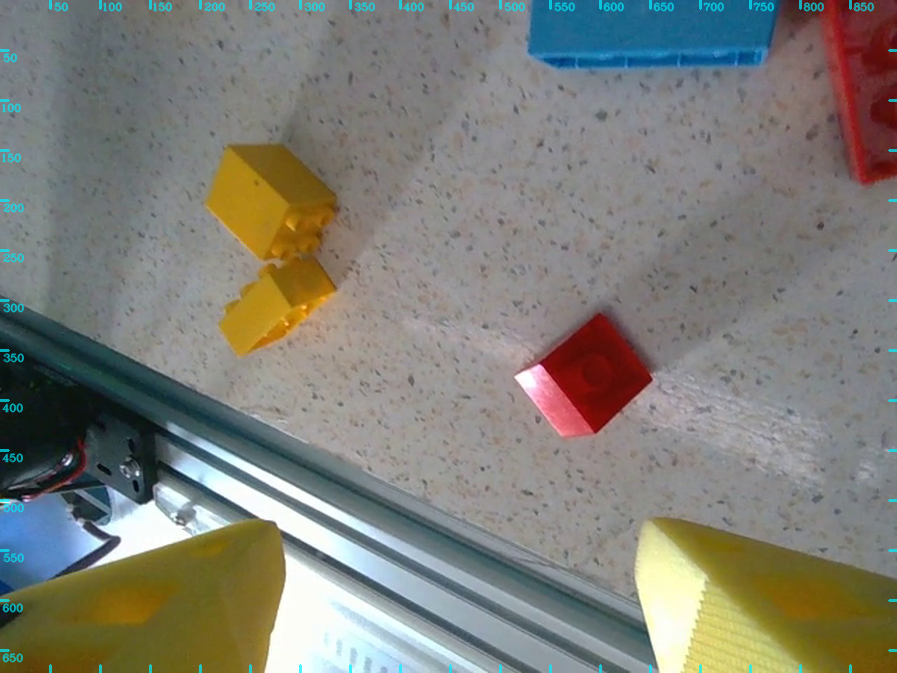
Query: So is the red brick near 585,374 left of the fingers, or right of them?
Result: right
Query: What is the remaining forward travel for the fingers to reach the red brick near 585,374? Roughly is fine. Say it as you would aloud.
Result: ten centimetres
